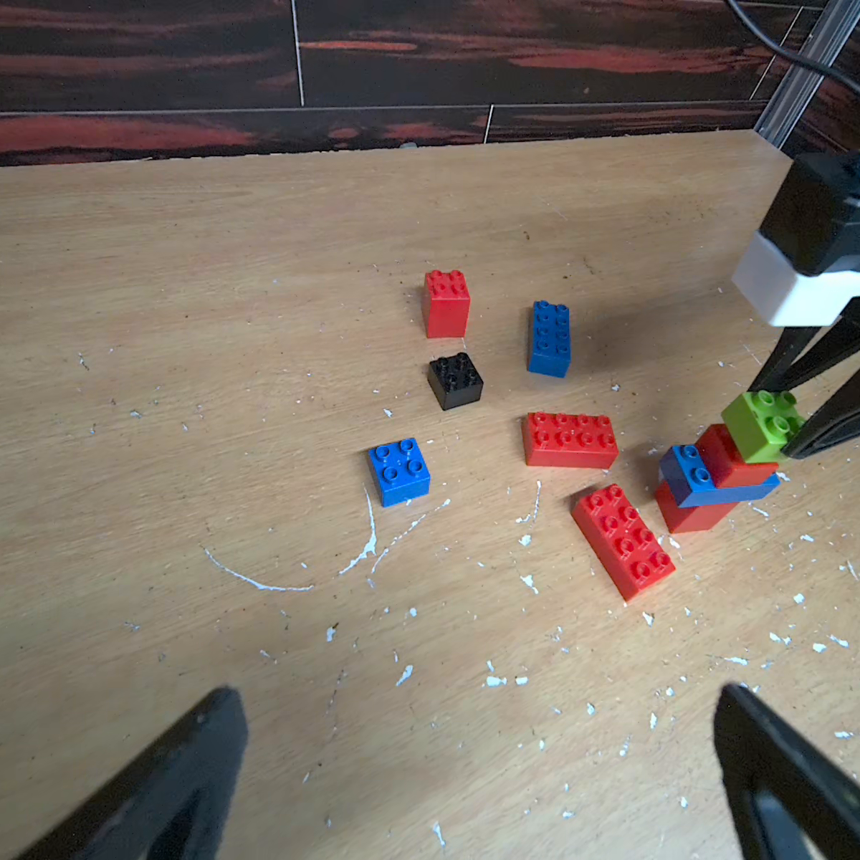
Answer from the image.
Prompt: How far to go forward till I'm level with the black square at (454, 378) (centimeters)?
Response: ~27.0 centimetres

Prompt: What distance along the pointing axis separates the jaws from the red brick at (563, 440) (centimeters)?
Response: ~23.4 centimetres

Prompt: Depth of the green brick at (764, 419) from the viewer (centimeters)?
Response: ~25.4 centimetres

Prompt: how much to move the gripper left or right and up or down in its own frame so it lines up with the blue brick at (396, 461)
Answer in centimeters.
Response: 4.4 centimetres to the left; 6.5 centimetres down

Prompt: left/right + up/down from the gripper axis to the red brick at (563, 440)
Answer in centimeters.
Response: 6.8 centimetres to the right; 6.8 centimetres down

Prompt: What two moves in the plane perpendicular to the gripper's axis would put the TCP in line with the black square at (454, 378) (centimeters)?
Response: 0.8 centimetres to the left; 3.8 centimetres down

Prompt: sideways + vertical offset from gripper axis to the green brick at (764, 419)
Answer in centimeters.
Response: 15.7 centimetres to the right; 2.1 centimetres down

